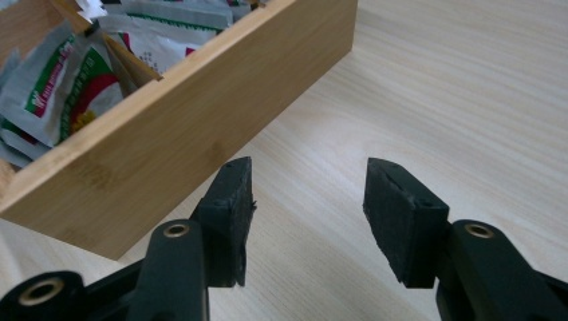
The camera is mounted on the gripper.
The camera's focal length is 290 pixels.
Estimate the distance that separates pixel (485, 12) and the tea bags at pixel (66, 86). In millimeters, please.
323
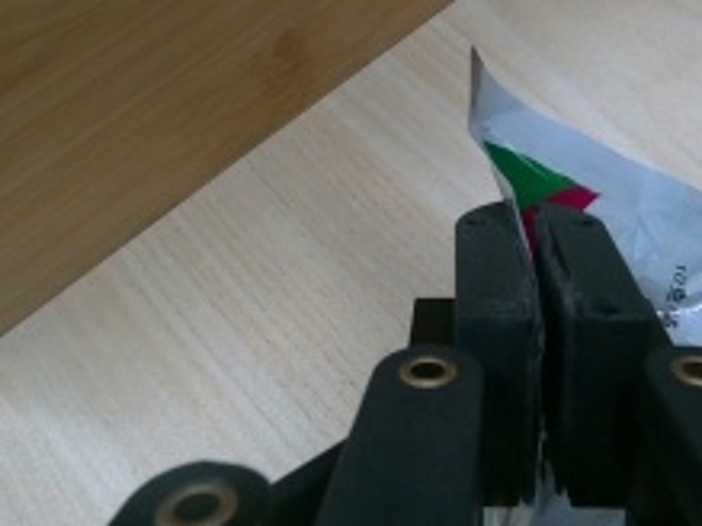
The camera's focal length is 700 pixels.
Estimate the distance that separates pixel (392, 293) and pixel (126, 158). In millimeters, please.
54
